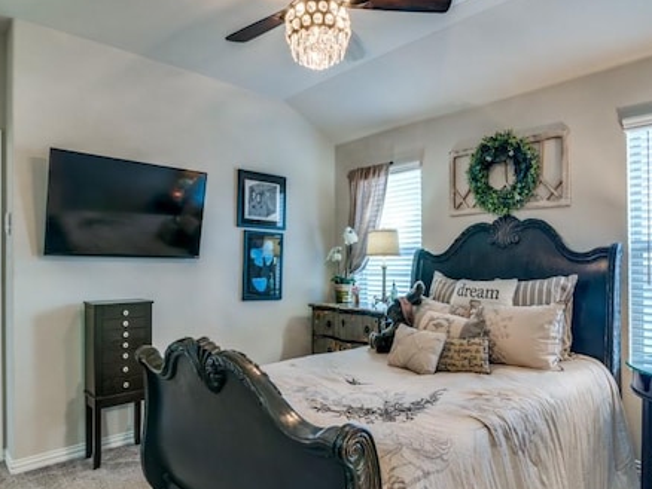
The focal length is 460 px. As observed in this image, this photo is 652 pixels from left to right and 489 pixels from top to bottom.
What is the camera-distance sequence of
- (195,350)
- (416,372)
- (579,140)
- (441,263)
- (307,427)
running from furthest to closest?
(441,263), (579,140), (416,372), (195,350), (307,427)

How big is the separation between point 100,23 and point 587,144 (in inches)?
140

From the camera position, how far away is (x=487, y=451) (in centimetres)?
168

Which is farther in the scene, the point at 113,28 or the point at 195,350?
the point at 113,28

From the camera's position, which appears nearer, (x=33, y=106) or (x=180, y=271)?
(x=33, y=106)

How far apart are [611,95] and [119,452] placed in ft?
14.5

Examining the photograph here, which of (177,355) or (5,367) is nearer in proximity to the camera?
(177,355)

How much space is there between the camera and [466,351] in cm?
262

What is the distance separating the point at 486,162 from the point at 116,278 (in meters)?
3.11

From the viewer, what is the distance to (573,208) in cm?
328

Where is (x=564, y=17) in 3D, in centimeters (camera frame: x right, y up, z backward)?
(152, 144, -289)

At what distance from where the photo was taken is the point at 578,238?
10.6 ft

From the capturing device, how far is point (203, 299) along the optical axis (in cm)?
418

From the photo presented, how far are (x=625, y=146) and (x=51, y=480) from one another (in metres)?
4.45

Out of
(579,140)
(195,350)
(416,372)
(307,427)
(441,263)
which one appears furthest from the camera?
(441,263)

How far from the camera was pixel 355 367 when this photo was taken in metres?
2.72

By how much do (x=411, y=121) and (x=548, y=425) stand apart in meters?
3.18

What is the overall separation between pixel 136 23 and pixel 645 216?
376 centimetres

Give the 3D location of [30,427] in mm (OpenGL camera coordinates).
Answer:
(-2063, -1291, -3272)

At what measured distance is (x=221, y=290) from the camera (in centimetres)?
430

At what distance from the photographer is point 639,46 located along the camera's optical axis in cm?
293

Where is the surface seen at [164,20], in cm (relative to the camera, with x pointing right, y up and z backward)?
(-111, 155, -333)

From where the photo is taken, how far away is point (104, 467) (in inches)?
127
